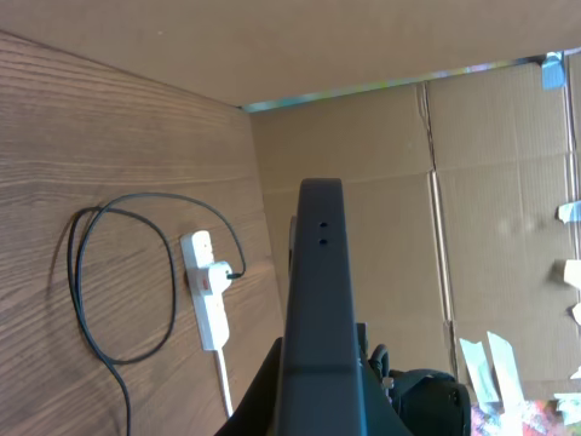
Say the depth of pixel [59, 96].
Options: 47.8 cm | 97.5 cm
47.8 cm
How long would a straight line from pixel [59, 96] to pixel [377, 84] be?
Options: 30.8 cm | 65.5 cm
65.5 cm
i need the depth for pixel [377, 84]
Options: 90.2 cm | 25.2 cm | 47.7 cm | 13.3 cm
90.2 cm
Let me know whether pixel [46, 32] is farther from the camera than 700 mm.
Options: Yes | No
No
